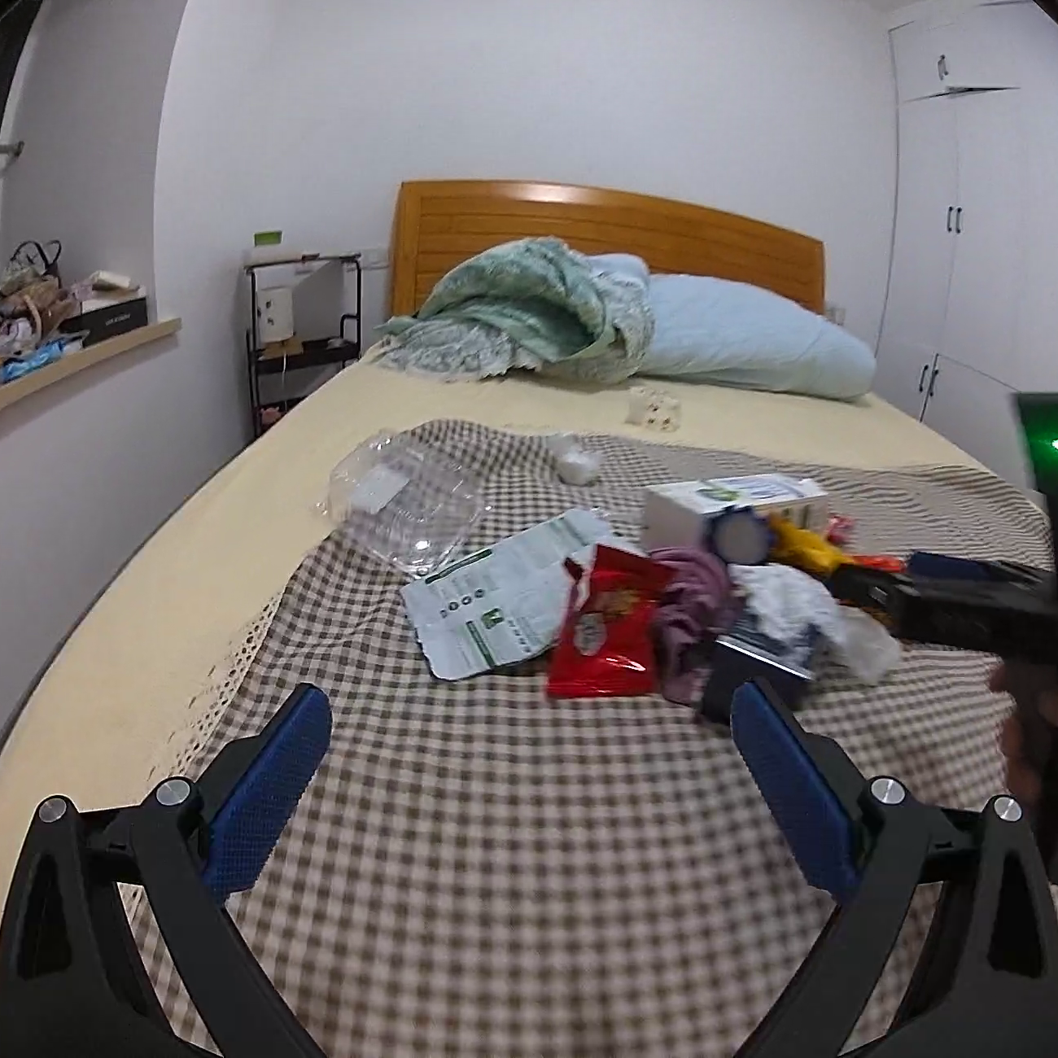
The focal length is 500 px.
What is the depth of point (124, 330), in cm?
88.6
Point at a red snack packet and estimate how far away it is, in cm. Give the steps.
Pixel: (605, 655)
Endpoints: (600, 696), (623, 552)
Size in the image = sqrt((623 - 600)^2 + (696 - 552)^2) = 146 px
True size ≈ 9.1 cm
Depth = focal length * true size / size in the image = 500 * 9.1 / 146 = 31.2 cm
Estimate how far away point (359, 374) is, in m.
1.03
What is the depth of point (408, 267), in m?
1.56
